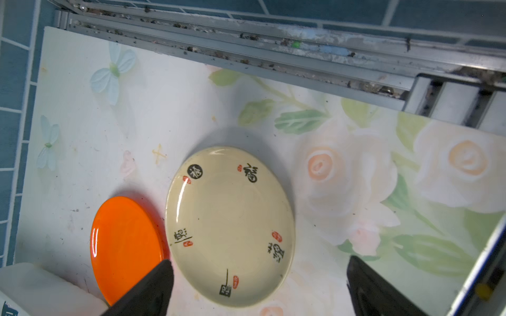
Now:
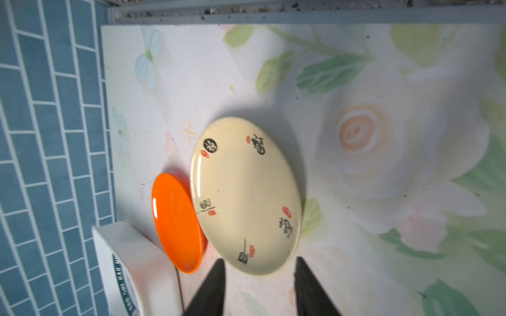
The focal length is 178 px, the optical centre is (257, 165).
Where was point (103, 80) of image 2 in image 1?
[34, 84]
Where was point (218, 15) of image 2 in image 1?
[202, 55]
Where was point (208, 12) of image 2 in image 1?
[190, 49]
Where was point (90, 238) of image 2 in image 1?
out of view
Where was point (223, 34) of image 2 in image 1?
[209, 73]
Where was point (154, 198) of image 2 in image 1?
[96, 228]
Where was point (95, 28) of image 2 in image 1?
[35, 26]
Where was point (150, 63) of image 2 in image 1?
[115, 79]
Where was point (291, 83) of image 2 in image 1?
[270, 123]
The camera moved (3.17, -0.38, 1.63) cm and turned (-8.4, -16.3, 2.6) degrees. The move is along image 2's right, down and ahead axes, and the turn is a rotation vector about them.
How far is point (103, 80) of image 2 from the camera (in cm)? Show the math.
Match in image 1: (34, 84)
Lens distortion: small, but non-square pixels can throw off triangulation
Estimated depth ≈ 46.8 cm
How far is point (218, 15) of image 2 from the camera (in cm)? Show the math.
Match in image 1: (202, 55)
Lens distortion: small, but non-square pixels can throw off triangulation
Estimated depth ≈ 20.7 cm
